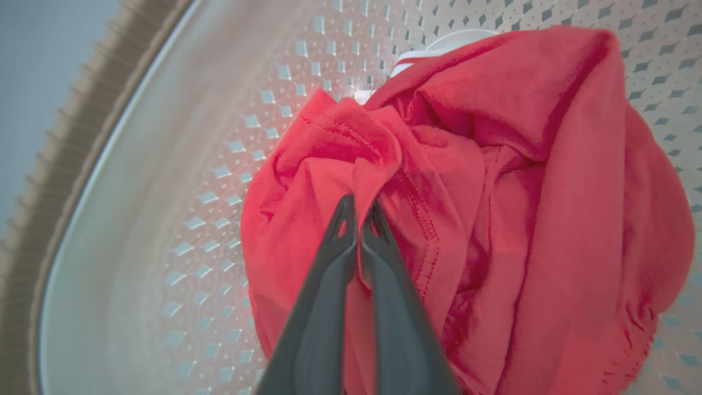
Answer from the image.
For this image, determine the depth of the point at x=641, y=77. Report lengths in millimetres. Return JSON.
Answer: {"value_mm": 148}
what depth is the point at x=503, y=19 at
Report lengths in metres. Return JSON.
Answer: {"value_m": 0.169}
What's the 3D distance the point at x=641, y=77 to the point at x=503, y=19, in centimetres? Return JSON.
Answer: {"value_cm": 8.8}
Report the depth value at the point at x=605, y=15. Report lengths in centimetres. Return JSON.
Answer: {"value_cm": 13.7}
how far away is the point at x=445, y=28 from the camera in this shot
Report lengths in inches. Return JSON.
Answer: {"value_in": 7.0}
